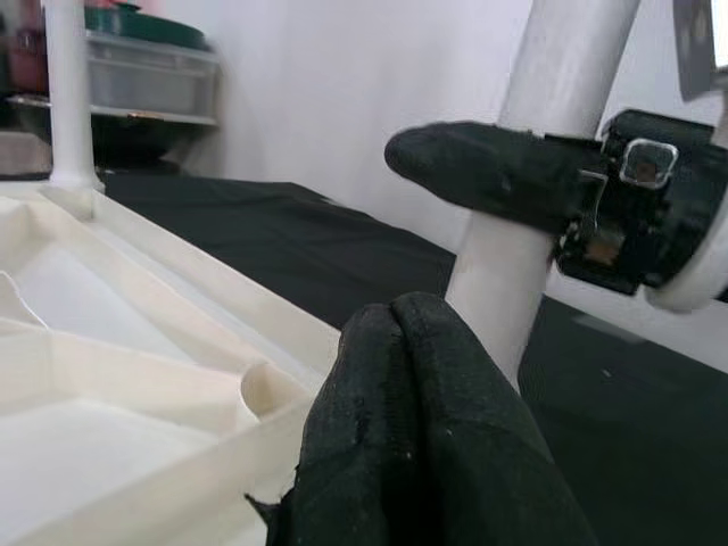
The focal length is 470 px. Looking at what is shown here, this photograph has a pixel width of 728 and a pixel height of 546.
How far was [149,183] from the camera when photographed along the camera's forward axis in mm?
767

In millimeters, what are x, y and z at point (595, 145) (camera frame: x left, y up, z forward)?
(-80, 45, 162)

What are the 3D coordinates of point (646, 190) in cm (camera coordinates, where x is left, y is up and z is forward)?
(-9.3, 2.8, 15.2)

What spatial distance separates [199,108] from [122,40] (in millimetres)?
227

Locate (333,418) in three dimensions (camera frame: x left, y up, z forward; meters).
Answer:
(0.005, -0.020, 0.064)

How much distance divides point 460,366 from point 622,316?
574 millimetres

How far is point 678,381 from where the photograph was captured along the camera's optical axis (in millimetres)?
443

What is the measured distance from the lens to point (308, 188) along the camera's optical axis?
0.960 metres

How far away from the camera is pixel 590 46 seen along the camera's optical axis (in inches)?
6.48

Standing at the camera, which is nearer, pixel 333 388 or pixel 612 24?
pixel 333 388

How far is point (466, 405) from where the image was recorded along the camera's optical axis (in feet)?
0.201

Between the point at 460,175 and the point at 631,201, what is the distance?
5.8 centimetres

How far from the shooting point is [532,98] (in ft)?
0.574

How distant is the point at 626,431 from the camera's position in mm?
338

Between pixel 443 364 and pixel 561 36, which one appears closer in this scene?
pixel 443 364

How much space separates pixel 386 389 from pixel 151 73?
115.9 centimetres

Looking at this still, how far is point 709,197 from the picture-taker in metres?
0.148

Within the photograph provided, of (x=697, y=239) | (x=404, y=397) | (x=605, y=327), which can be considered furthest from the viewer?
(x=605, y=327)

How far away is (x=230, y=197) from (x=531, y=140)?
70.7 cm

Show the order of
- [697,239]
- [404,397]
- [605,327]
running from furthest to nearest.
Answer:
[605,327] > [697,239] > [404,397]

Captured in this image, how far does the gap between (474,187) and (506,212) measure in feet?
0.050

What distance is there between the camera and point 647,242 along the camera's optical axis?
158mm

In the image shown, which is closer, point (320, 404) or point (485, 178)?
point (320, 404)
